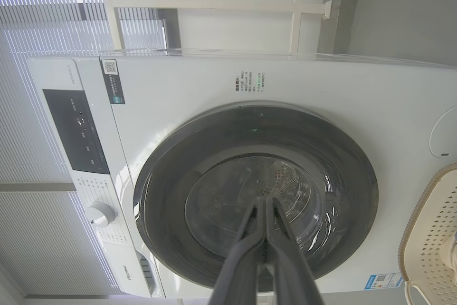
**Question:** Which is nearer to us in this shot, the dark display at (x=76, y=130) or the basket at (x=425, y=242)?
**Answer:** the dark display

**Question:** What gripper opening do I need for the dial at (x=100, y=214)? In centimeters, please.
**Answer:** about 4.9 centimeters

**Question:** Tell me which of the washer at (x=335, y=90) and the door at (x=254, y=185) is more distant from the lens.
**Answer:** the door

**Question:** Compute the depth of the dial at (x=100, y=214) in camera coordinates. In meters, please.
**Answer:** about 0.454 meters

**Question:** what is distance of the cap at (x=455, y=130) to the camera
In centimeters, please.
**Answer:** about 42.6 centimeters

